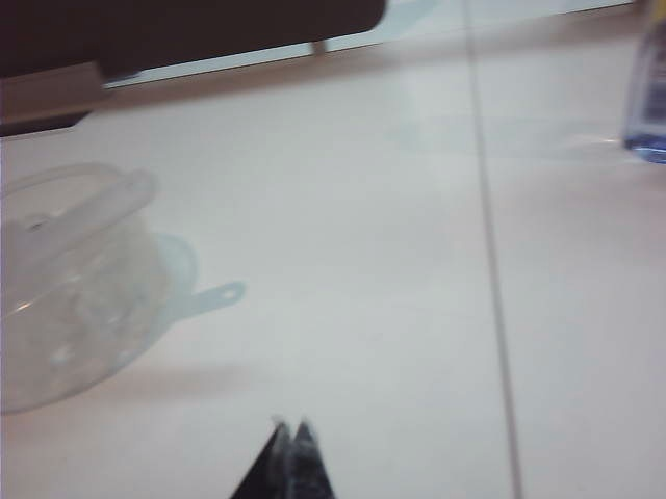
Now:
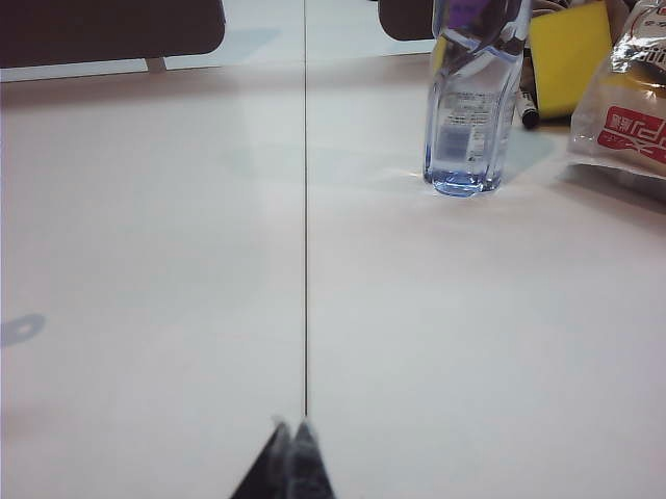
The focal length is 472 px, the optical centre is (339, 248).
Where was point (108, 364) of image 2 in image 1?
[304, 329]
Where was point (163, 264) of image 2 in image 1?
[344, 238]
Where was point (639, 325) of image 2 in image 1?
out of view
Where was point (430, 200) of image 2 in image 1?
[630, 168]
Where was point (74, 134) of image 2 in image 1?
[253, 119]
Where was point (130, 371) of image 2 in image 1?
[324, 338]
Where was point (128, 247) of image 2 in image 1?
[310, 222]
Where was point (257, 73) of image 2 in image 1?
[418, 46]
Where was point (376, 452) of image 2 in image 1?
[593, 447]
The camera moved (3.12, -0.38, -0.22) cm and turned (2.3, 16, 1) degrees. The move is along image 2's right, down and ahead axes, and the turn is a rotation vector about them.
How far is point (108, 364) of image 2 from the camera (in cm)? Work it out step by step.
Same point in image 1: (304, 329)
Lens distortion: small
Corrected for the turn = (304, 329) rotated by (-2.3, -16, -1) degrees = (166, 356)
Disparity in x = 166 − 108 = 58 px
Pixels from centre = 166 − 339 = -173 px
Depth = (focal length × move right − pixels from centre × move ahead) / disparity = (472 × 3.12 − (-173) × (-0.22)) / 58 = (1472.64 − 38.06) / 58 = 1434.58 / 58 = 24.7 cm
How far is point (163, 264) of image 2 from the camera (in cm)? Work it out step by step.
Same point in image 1: (344, 238)
Lens distortion: small
Corrected for the turn = (344, 238) rotated by (-2.3, -16, -1) degrees = (209, 258)
Disparity in x = 209 − 163 = 46 px
Pixels from centre = 209 − 339 = -130 px
Depth = (focal length × move right − pixels from centre × move ahead) / disparity = (472 × 3.12 − (-130) × (-0.22)) / 46 = (1472.64 − 28.6) / 46 = 1444.04 / 46 = 31.4 cm
